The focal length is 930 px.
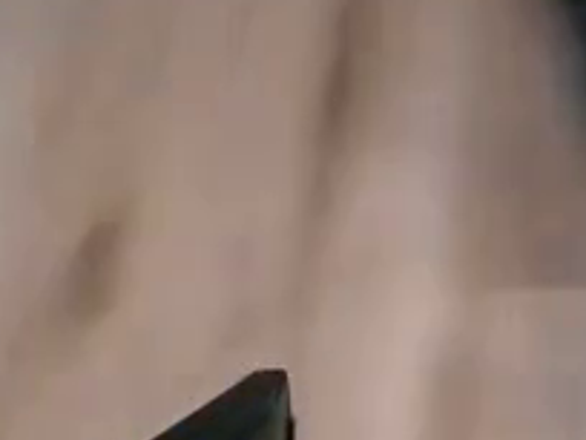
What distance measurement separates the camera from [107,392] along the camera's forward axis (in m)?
0.266

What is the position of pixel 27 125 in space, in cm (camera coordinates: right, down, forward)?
(-8.5, -3.1, 31.8)

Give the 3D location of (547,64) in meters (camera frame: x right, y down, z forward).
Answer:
(0.066, -0.040, 0.234)

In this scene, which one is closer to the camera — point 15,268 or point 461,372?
point 461,372

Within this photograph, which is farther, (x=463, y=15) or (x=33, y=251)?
(x=33, y=251)

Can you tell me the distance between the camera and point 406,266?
23.4cm

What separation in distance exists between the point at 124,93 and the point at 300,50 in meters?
0.062

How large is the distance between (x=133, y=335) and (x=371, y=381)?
7.5 cm

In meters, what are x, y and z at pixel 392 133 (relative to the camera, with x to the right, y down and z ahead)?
(0.027, -0.023, 0.250)

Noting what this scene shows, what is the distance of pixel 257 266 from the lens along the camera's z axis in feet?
0.839

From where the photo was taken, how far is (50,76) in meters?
0.321

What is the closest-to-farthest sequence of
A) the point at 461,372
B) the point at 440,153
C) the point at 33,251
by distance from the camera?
the point at 461,372, the point at 440,153, the point at 33,251

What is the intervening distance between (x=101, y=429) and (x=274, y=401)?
0.582 ft

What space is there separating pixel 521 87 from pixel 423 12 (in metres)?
0.040

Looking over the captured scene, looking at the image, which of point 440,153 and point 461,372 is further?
point 440,153

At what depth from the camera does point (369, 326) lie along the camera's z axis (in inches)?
9.19

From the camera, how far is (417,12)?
259 millimetres

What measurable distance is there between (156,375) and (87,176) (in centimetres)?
7.2

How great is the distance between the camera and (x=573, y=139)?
0.734 feet

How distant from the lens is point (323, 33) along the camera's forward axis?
27.3 centimetres

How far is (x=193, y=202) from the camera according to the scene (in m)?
0.274

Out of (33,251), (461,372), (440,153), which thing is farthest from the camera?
(33,251)

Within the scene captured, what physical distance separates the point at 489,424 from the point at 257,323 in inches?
2.77
